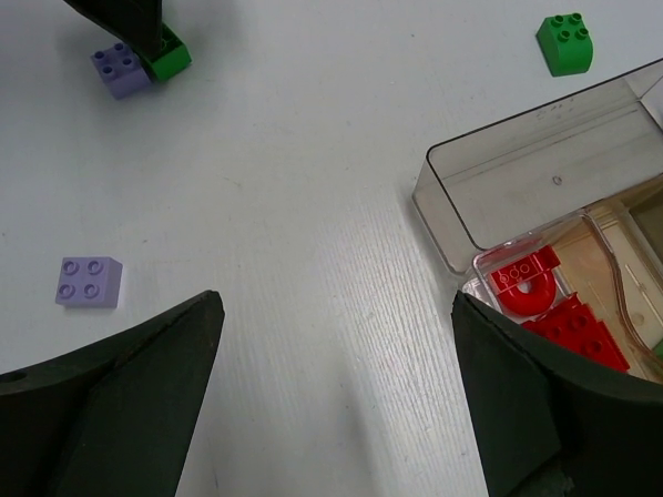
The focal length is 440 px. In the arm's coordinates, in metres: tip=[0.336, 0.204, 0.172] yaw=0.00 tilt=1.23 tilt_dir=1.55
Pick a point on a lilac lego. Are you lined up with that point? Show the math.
Lilac lego: at (90, 281)
Going straight down, the gripper lands at: (330, 355)
Gap right in the image ≈ -0.161 m
Gap up in the image ≈ 0.043 m
Image right, in the arm's axes = (cos(yaw), sin(yaw)) = (cos(0.00), sin(0.00)) = (1.000, 0.000)
Image up, in the arm's axes = (-sin(yaw), cos(yaw)) = (0.000, 1.000)
Move = gap right × image right + gap up × image up = -0.161 × (1.000, 0.000) + 0.043 × (0.000, 1.000) = (-0.161, 0.043) m
Target = tip + move = (0.336, 0.204) + (-0.161, 0.043) = (0.175, 0.247) m
Length of the move = √((-0.161)² + 0.043²) = 0.167 m
Lined up (within 0.02 m)? 0.167 ≥ 0.02, so no
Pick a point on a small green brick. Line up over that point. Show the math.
Small green brick: at (562, 34)
Going straight down, the gripper lands at: (330, 355)
Gap right in the image ≈ 0.188 m
Gap up in the image ≈ 0.265 m
Image right, in the arm's axes = (cos(yaw), sin(yaw)) = (cos(0.00), sin(0.00)) = (1.000, 0.000)
Image up, in the arm's axes = (-sin(yaw), cos(yaw)) = (0.000, 1.000)
Move = gap right × image right + gap up × image up = 0.188 × (1.000, 0.000) + 0.265 × (0.000, 1.000) = (0.188, 0.265) m
Target = tip + move = (0.336, 0.204) + (0.188, 0.265) = (0.524, 0.469) m
Length of the move = √(0.188² + 0.265²) = 0.325 m
Lined up to begin with (within 0.02 m)? 0.325 ≥ 0.02, so no
